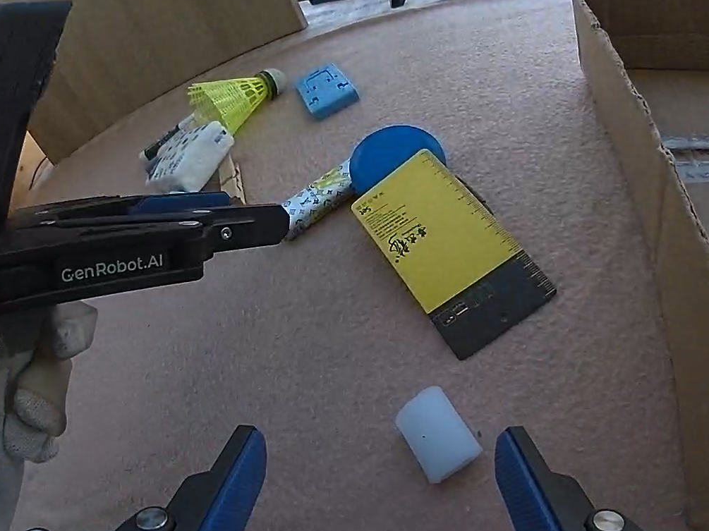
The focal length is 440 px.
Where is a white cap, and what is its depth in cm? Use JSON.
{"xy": [439, 443], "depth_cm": 14.6}
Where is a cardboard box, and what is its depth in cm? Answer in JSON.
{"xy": [708, 282], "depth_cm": 8.6}
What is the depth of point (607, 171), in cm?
18.2
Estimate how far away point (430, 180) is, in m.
0.198
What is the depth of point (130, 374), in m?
0.240
